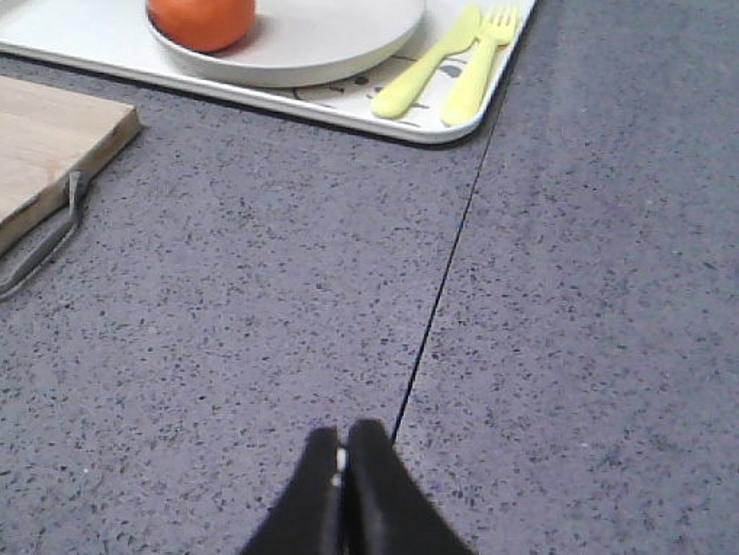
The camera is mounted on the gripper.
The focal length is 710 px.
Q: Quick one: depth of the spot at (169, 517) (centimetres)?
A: 26.2
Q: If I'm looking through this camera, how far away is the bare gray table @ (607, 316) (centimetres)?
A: 34.1
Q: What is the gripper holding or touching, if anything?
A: The gripper doesn't appear to be holding anything.
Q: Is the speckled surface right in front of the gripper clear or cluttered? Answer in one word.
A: Clear
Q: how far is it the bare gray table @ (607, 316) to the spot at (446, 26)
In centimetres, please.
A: 29.5
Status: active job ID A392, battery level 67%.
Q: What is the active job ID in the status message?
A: Job ID A392
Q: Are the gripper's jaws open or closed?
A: The gripper looks closed, with its dark fingers together.
